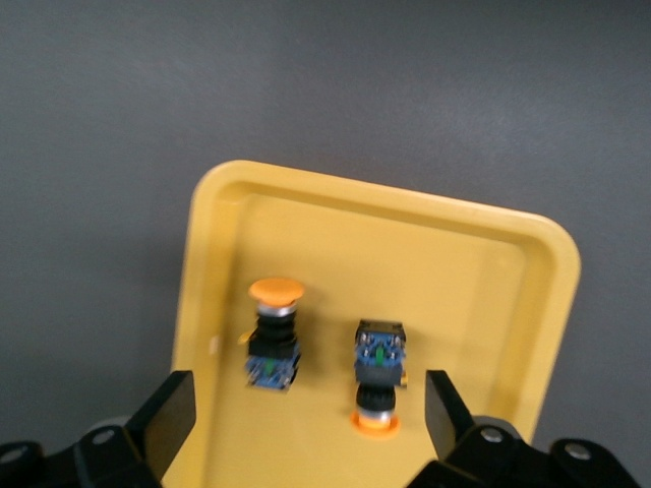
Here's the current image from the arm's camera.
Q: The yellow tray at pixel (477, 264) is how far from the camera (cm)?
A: 28.7
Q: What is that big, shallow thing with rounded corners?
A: It's a yellow tray, apparently made of plastic.
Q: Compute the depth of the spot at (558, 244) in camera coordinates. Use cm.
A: 25.3
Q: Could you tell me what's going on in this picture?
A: A yellow tray with rounded corners sits on a plain dark grey surface, seen from above. Inside it lie two similar parts with orange caps, black bodies and blue ends, pointing in opposite directions. Two black gripper fingers reach in from the bottom corners.
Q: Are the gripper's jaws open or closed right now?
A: The gripper is open, with a wide gap between its two black fingers.
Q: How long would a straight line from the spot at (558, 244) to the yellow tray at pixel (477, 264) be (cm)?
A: 5.5
